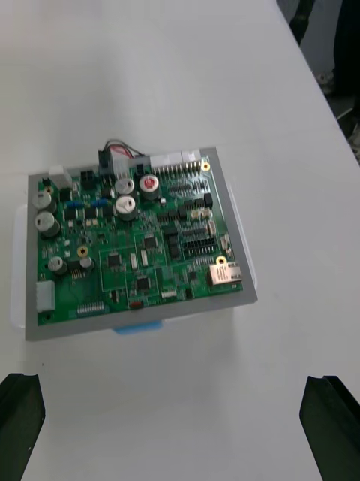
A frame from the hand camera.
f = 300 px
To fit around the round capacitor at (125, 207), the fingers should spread 18 mm.
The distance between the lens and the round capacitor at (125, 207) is 259 mm.
